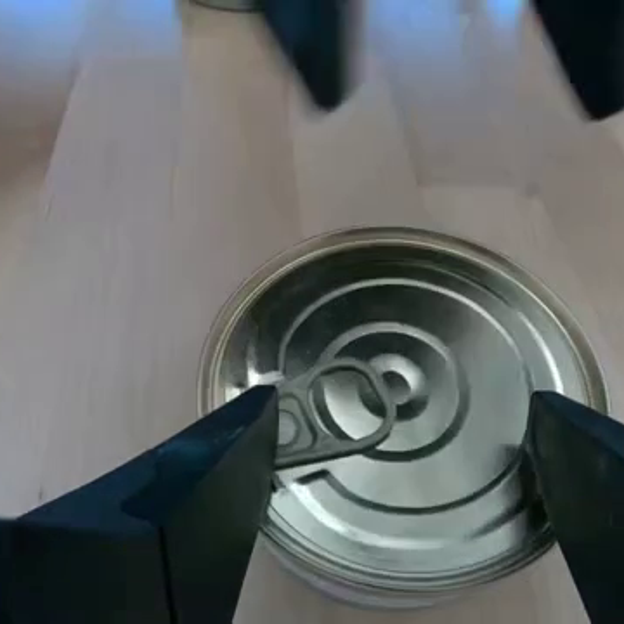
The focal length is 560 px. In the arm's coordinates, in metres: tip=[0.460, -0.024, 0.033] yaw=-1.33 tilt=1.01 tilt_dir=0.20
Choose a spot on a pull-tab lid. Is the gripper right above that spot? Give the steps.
Pull-tab lid: pixel (420, 347)
Going straight down, the gripper lands at: (400, 433)
Error right in the image ≈ 0.005 m
Error up in the image ≈ 0.019 m
Image right, in the arm's axes = (cos(yaw), sin(yaw)) = (cos(-1.33), sin(-1.33)) = (0.238, -0.971)
Image up, in the arm's axes = (-sin(yaw), cos(yaw)) = (0.971, 0.238)
Move = error right * image right + error up * image up = 0.005 * (0.238, -0.971) + 0.019 * (0.971, 0.238) = (0.020, 0.000) m
Target = tip + move = (0.460, -0.024) + (0.020, 0.000) = (0.480, -0.024) m
Length of the move = sqrt(0.020^2 + 0.000^2) = 0.02000 m
Lined up (within 0.02 m)? 0.02000 >= 0.02, so no
